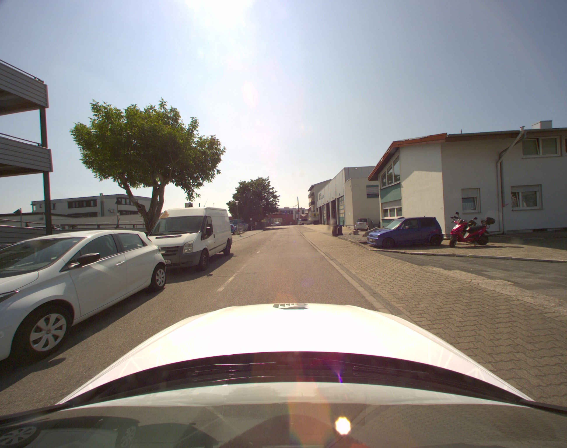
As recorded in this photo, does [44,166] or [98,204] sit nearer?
[44,166]

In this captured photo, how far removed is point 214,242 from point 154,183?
10339 mm

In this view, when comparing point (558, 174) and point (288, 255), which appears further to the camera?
point (558, 174)

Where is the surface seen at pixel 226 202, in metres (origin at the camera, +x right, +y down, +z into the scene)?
(-14.88, -4.79, 51.87)

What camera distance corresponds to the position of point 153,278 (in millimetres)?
4954

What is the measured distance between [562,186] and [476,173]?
4.75 metres

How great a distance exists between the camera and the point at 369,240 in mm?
10797

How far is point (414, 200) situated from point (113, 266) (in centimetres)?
1602

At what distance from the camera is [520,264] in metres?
5.67

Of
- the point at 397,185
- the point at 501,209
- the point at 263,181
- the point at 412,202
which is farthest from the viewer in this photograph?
the point at 263,181

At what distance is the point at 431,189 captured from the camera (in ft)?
41.8

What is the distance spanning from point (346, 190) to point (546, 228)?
795 inches

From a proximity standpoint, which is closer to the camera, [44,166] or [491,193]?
[44,166]

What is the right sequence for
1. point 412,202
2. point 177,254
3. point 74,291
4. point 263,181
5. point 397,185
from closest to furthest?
point 74,291 < point 177,254 < point 412,202 < point 397,185 < point 263,181

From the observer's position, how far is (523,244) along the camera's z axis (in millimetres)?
8523

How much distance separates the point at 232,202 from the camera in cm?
5111

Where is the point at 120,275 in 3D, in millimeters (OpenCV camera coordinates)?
(-3079, 955, 3915)

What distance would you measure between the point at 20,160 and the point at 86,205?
6926 cm

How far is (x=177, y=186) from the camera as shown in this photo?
1552 centimetres

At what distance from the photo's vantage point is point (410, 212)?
49.2 feet

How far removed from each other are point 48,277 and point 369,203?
95.0 ft

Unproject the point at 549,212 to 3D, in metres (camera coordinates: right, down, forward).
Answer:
(14.41, -0.55, 11.65)

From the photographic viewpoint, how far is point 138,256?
14.6ft
